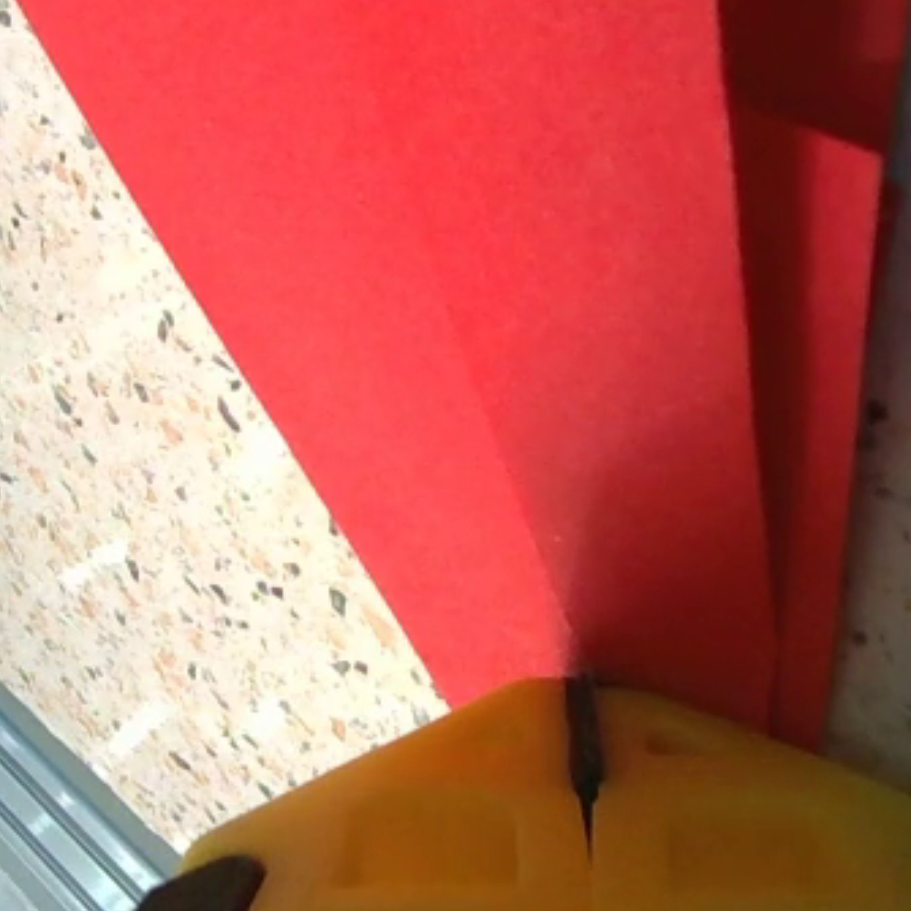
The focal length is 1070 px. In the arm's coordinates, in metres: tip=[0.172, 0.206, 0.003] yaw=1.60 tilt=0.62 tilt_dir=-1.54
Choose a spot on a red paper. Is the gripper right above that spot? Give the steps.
Red paper: at (441, 91)
Where the gripper would land: (601, 734)
Error right in the picture ≈ -0.008 m
Error up in the picture ≈ 0.056 m
Picture right, in the arm's axes = (cos(yaw), sin(yaw)) = (cos(1.60), sin(1.60)) = (-0.029, 1.000)
Picture up, in the arm's axes = (-sin(yaw), cos(yaw)) = (-1.000, -0.029)
Move = error right · picture right + error up · picture up = -0.008 · (-0.029, 1.000) + 0.056 · (-1.000, -0.029) = (-0.056, -0.010) m
Goal = tip + move = (0.172, 0.206) + (-0.056, -0.010) = (0.116, 0.196) m
Length of the move = √((-0.056)² + (-0.010)²) = 0.057 m
Lined up (within 0.02 m)? 0.057 ≥ 0.02, so no
